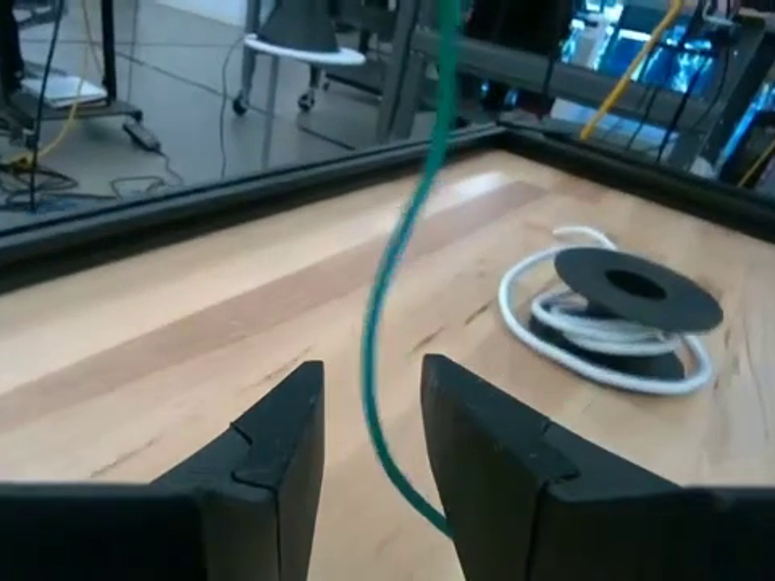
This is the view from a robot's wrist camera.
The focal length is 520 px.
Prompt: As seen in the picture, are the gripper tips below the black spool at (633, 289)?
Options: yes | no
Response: yes

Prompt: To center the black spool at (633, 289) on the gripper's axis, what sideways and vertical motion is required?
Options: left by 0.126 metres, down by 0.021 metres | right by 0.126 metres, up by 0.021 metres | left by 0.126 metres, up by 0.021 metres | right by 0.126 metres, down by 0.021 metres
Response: right by 0.126 metres, down by 0.021 metres

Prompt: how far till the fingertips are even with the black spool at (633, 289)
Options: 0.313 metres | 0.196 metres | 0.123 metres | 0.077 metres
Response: 0.123 metres

